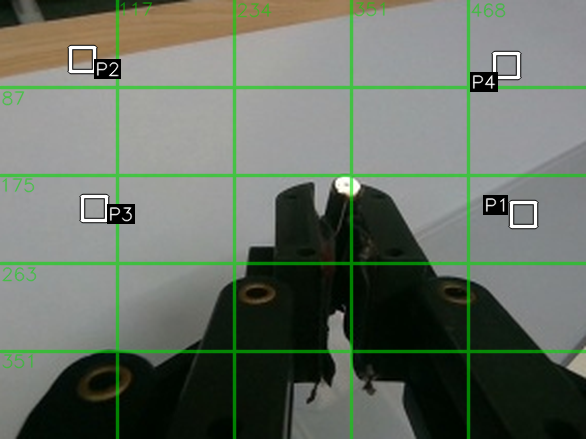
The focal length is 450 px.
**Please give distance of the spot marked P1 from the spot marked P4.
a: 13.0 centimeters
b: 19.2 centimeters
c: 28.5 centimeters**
a

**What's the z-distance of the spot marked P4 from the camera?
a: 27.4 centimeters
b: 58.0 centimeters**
a

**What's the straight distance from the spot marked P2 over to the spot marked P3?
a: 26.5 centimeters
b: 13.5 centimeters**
b

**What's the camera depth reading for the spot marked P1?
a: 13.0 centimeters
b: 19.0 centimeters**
b

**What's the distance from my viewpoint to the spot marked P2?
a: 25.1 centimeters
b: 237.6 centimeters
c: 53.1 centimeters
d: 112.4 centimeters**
a

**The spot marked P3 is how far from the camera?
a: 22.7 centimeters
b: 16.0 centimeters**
b

